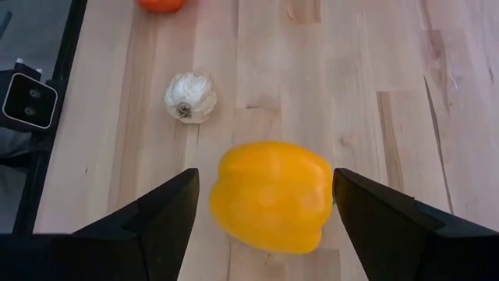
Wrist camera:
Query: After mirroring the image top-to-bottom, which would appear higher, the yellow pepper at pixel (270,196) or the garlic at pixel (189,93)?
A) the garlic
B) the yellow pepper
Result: B)
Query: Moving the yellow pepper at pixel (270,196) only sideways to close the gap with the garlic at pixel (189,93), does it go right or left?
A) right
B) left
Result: B)
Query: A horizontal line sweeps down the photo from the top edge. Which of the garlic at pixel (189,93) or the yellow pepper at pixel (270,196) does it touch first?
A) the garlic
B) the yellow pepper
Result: A)
